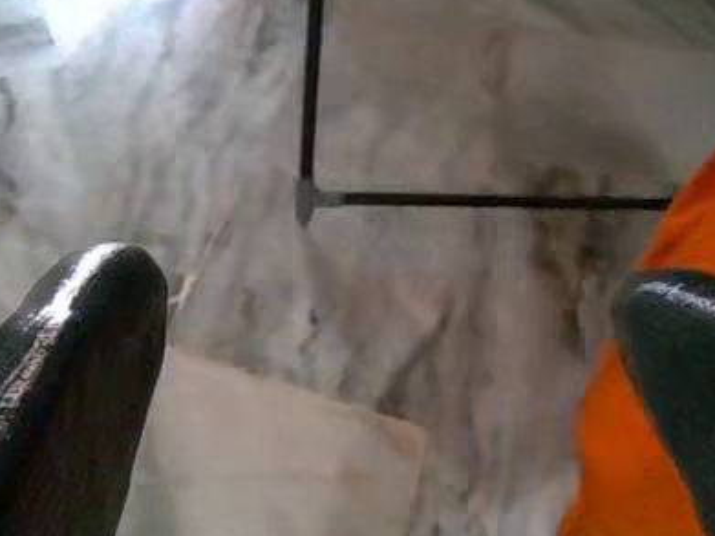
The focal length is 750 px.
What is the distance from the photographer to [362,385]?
0.848m

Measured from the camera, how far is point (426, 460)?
814 millimetres

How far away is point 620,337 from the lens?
0.105 meters

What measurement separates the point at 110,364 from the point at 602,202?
1.005 m

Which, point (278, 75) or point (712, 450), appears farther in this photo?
point (278, 75)

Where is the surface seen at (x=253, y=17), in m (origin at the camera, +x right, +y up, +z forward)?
(-0.162, 0.389, 1.156)

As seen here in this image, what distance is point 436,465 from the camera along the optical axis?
81.2 centimetres

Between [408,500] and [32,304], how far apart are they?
2.471 feet

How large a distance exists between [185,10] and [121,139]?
0.281 metres

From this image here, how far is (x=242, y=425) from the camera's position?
0.802 meters

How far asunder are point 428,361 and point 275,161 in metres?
0.341

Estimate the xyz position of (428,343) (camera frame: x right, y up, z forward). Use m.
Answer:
(0.085, -0.089, 0.889)

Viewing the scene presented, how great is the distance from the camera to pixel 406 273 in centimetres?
93.5

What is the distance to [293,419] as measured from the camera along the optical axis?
815mm

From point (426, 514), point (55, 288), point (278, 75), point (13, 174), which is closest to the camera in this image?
point (55, 288)

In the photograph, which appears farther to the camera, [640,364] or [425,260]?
[425,260]

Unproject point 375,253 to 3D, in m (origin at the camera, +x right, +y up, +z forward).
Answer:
(0.023, 0.018, 0.945)

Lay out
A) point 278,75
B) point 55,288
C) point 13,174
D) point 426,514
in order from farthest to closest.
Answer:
point 278,75, point 13,174, point 426,514, point 55,288

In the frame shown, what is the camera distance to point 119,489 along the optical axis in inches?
3.51

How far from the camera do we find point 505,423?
85.1 centimetres

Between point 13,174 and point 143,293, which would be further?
point 13,174

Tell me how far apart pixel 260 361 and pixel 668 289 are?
0.776 metres

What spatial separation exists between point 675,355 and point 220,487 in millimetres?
730
